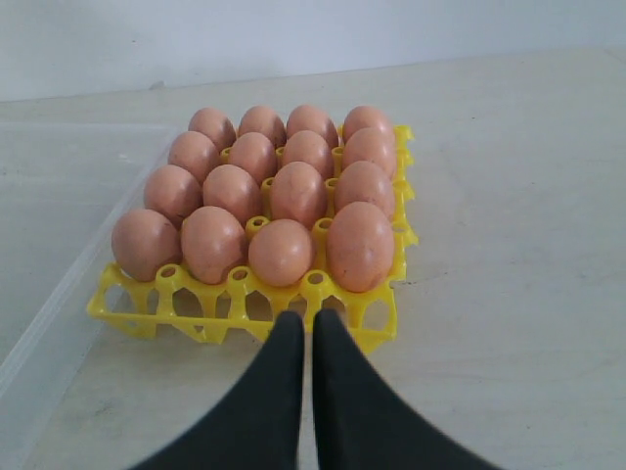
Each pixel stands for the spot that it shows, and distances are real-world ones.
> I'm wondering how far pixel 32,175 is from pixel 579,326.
50.3 centimeters
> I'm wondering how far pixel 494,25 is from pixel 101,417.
61.0 centimeters
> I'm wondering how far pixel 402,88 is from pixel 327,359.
55.4 centimeters
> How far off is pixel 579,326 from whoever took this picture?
31.2 centimeters
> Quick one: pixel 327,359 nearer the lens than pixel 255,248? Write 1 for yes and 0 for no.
1
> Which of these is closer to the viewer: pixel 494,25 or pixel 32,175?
pixel 32,175
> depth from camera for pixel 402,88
59.8 centimeters
